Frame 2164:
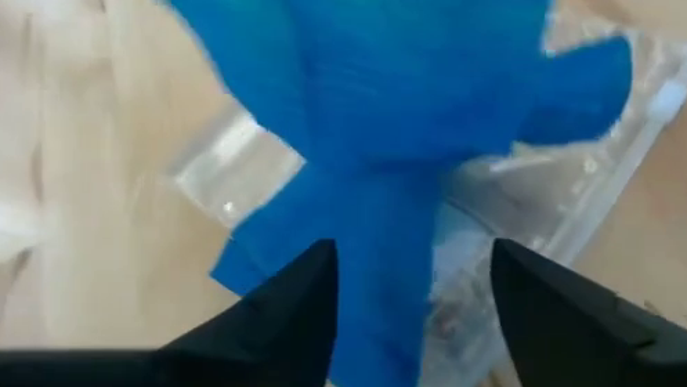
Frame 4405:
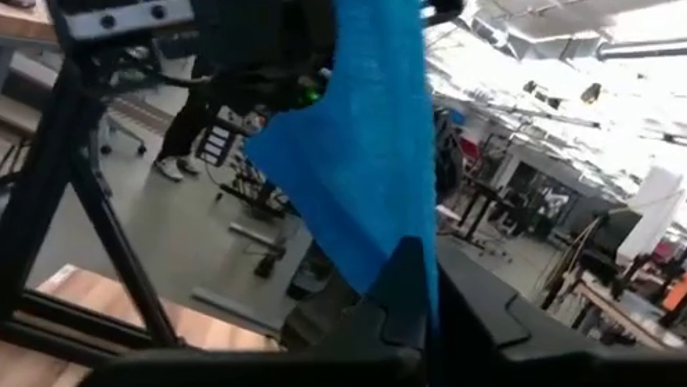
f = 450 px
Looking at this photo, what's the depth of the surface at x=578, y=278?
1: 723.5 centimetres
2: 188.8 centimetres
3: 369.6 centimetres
3
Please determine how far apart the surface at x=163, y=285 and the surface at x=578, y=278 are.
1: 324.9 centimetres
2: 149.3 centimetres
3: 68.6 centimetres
1
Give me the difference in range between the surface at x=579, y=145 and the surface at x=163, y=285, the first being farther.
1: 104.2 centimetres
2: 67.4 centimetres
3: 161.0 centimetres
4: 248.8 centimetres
4
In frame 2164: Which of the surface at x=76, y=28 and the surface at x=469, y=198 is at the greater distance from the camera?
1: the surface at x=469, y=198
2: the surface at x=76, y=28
2
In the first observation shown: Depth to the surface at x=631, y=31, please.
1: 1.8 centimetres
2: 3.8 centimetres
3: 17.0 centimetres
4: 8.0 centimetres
3
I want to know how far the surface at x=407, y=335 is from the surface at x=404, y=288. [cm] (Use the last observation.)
1.5 centimetres
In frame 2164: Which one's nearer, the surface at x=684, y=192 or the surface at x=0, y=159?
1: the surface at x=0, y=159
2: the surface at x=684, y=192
2
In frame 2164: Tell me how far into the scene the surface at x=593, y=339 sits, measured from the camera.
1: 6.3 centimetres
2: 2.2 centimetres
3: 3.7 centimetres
1
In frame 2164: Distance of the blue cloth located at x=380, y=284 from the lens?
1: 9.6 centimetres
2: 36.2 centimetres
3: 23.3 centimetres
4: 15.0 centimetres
4
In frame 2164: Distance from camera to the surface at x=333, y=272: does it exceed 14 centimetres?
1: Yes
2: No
2
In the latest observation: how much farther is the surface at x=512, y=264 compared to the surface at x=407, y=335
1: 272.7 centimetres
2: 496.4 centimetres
2
